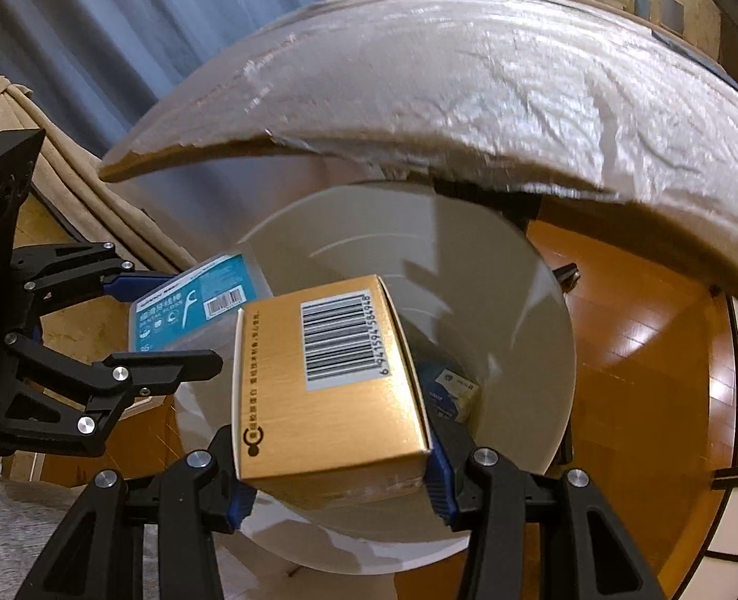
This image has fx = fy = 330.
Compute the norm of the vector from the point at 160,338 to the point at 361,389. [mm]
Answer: approximately 97 millimetres
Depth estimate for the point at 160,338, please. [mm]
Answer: approximately 117 millimetres
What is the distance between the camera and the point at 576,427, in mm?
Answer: approximately 849 millimetres
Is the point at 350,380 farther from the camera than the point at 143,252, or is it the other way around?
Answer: the point at 143,252
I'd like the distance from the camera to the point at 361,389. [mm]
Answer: approximately 74 millimetres
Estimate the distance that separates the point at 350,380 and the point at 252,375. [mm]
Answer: approximately 26 millimetres
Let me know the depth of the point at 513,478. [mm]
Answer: approximately 63 millimetres
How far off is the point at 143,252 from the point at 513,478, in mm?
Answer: approximately 901 millimetres
